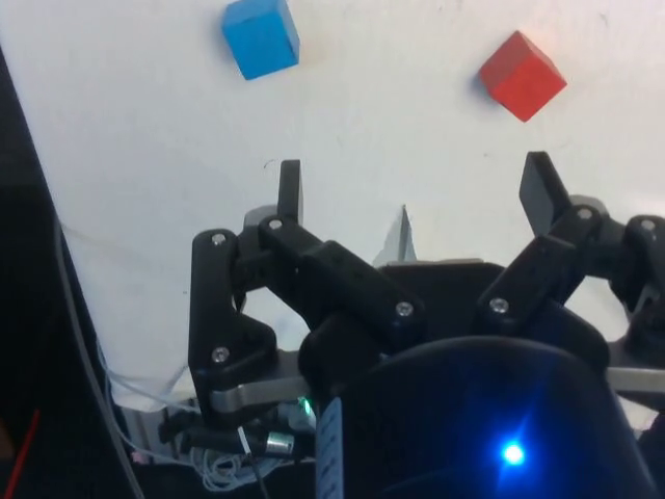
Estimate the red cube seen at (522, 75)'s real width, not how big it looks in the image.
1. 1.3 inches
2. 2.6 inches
2. 2.6 inches

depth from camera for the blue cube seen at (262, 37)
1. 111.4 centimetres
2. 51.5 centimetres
2. 51.5 centimetres

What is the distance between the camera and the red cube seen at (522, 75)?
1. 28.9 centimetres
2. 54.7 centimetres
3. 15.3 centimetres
2. 54.7 centimetres

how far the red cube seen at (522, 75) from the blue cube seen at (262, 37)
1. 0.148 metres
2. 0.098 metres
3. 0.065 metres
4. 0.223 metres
4. 0.223 metres

